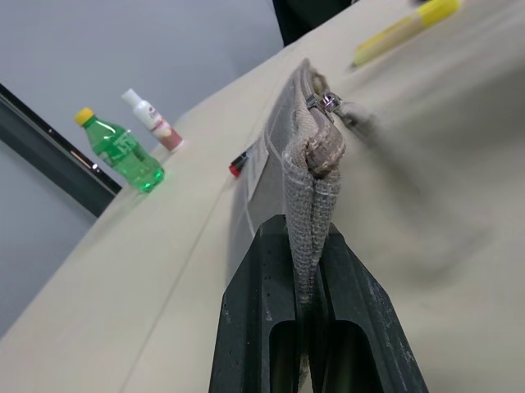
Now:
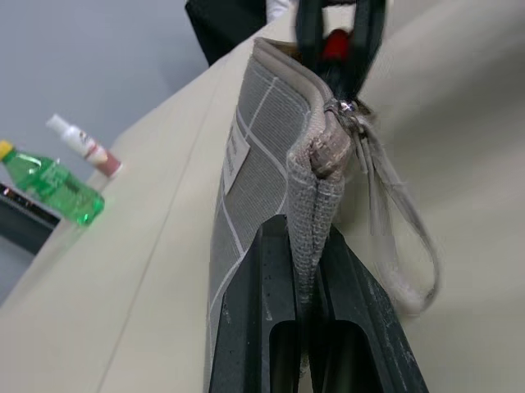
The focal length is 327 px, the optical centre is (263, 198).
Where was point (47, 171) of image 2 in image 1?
[120, 139]
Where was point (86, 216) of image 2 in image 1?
[147, 184]
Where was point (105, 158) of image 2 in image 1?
[169, 133]
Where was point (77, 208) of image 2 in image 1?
[140, 176]
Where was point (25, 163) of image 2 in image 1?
[102, 129]
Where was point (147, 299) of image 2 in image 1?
[195, 264]
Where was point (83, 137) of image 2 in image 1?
[152, 111]
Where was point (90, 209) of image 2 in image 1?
[151, 178]
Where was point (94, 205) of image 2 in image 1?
[155, 175]
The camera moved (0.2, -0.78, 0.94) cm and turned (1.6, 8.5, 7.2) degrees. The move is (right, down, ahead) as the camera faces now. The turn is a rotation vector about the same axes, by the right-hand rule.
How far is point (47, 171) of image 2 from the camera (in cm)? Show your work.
Match in image 1: (120, 139)
Lens distortion: small
Without the rotation = (120, 139) rotated by (-1.6, -8.5, -7.2) degrees = (52, 167)
Parallax in x = 52 − 47 = 5 px, too small to triangulate
Estimated depth ≈ 48.9 cm
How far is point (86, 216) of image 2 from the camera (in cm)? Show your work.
Match in image 1: (147, 184)
Lens distortion: small
Without the rotation = (147, 184) rotated by (-1.6, -8.5, -7.2) degrees = (89, 211)
Parallax in y = 211 − 216 = -5 px, too small to triangulate
Estimated depth ≈ 53.2 cm
